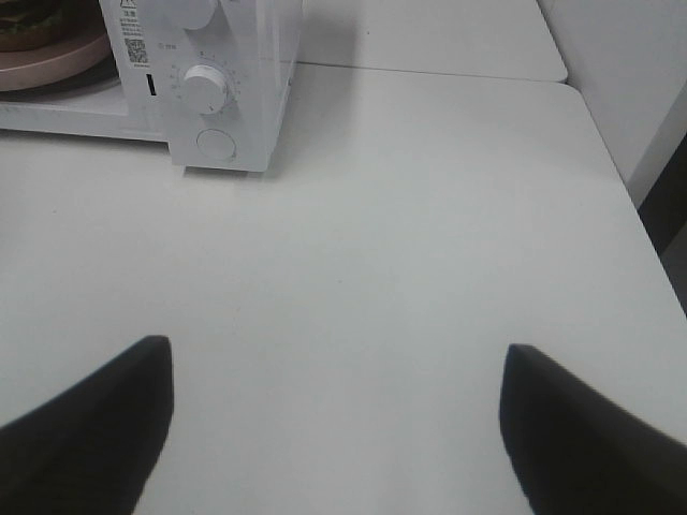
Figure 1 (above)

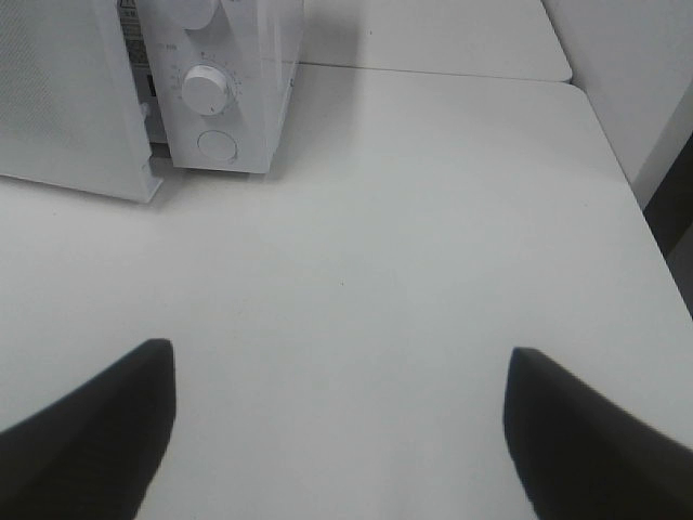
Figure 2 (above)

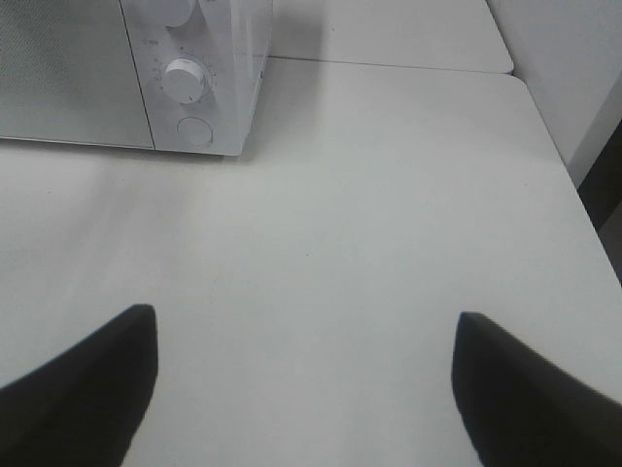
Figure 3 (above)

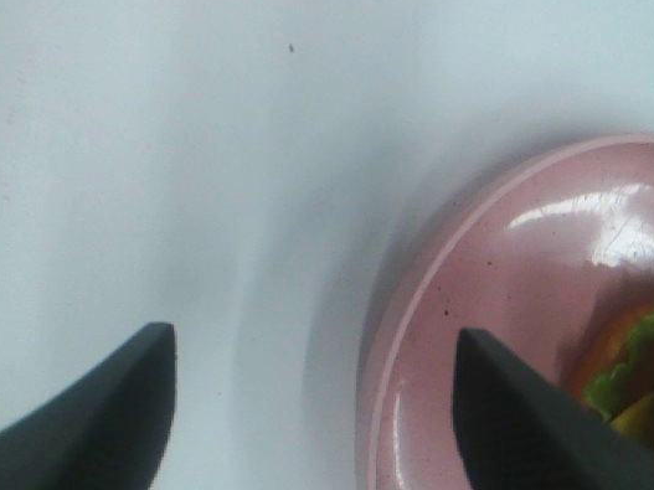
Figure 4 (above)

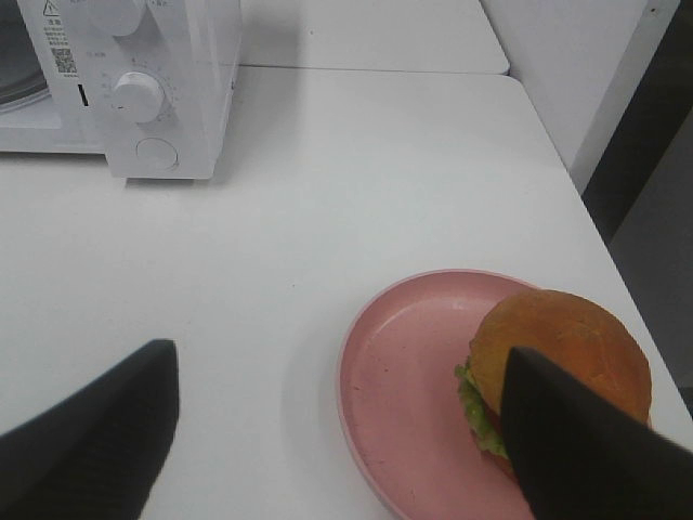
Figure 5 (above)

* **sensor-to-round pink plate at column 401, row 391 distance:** 36.5 cm.
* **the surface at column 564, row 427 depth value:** 9.6 cm.
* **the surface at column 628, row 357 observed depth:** 26.4 cm.
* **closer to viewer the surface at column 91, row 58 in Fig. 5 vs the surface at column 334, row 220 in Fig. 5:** The surface at column 91, row 58 in Fig. 5.
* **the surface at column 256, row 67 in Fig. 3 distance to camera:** 56.7 cm.
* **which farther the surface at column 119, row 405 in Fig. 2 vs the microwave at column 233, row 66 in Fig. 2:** The microwave at column 233, row 66 in Fig. 2.
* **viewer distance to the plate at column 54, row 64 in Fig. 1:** 51.0 cm.
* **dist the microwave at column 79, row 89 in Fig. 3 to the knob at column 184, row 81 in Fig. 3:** 11.2 cm.
